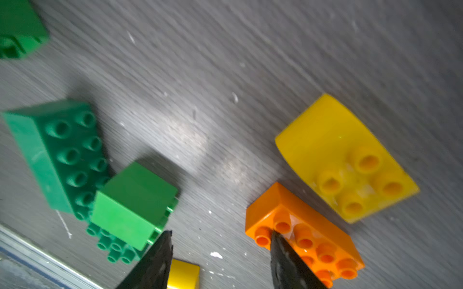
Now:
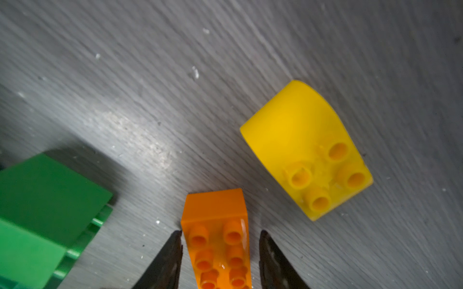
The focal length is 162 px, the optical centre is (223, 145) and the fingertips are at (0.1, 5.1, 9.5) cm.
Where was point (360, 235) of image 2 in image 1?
[417, 242]
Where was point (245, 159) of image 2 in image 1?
[281, 164]
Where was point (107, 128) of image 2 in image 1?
[173, 143]
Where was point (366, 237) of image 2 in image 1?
[426, 245]
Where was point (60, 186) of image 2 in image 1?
[146, 184]
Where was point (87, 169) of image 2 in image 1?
[161, 171]
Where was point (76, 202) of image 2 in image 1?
[156, 195]
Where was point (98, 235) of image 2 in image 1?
[169, 218]
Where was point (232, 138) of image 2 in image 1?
[268, 147]
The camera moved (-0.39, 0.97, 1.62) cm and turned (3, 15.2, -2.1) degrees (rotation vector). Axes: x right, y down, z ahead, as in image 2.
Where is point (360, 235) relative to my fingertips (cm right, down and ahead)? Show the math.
Match in image 1: (417, 242)
Lens distortion: small
Corrected for the turn = (417, 242) rotated by (-3, -15.2, 2.1) degrees = (337, 236)
Shift in x = 337 − 360 = -23 px
Pixels from centre = 337 − 223 = 114 px
Depth = (focal length × move right − pixels from centre × move ahead) ÷ shift = (162 × (-0.39) − 114 × 1.62) ÷ (-23) = (-63.18 − 184.68) ÷ (-23) = -247.86 ÷ (-23) = 10.8 cm
Right of the camera ≈ 9.2 cm
Down from the camera ≈ 5.6 cm
Offset = (right, down, depth) − fingertips = (9.2, 5.6, 10.8) − (0.1, 5.1, 9.5) = (9.1, 0.5, 1.3) cm
Would the fingertips close on that exact spot? no
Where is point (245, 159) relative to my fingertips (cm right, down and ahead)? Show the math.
Match in image 1: (281, 164)
Lens distortion: small
Corrected for the turn = (281, 164) rotated by (-3, -15.2, 2.1) degrees = (235, 173)
Shift in y = 173 − 159 = 14 px
Pixels from centre = 173 − 145 = 28 px
Depth = (focal length × move down − pixels from centre × move ahead) ÷ shift = (162 × 0.97 − 28 × 1.62) ÷ 14 = (157.14 − 45.36) ÷ 14 = 111.78 ÷ 14 = 8.0 cm
Right of the camera = (x − centre x) × depth ÷ focal length = (245 − 223) × 8.0 ÷ 162 = 1.1 cm
Down from the camera = (y − centre y) × depth ÷ focal length = (159 − 145) × 8.0 ÷ 162 = 0.7 cm
Offset = (right, down, depth) − fingertips = (1.1, 0.7, 8.0) − (0.1, 5.1, 9.5) = (1.0, -4.4, -1.5) cm
Would the fingertips close on that exact spot? no
